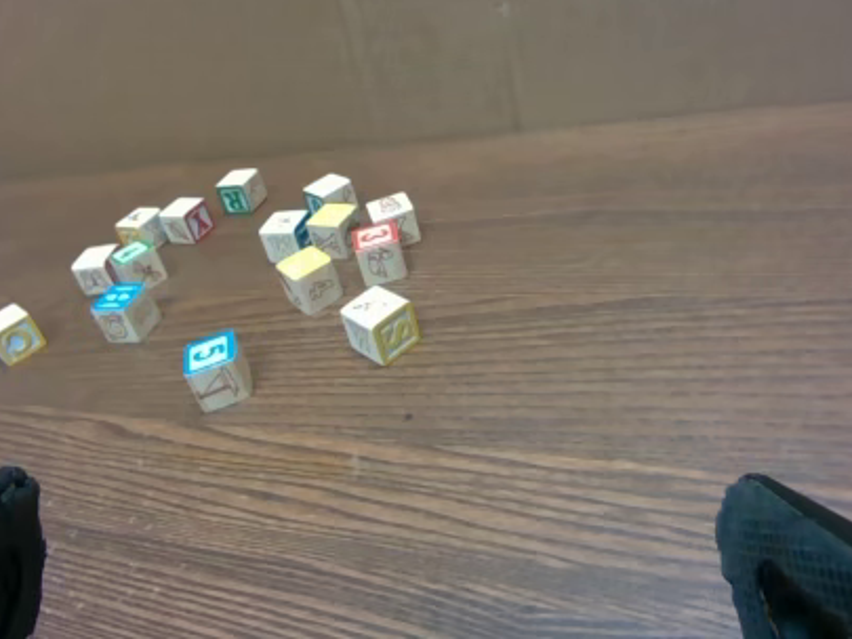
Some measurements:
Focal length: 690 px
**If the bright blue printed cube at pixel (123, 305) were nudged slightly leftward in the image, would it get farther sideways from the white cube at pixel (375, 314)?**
yes

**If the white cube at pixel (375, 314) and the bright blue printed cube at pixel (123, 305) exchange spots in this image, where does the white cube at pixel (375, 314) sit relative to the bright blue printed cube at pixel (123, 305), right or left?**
left

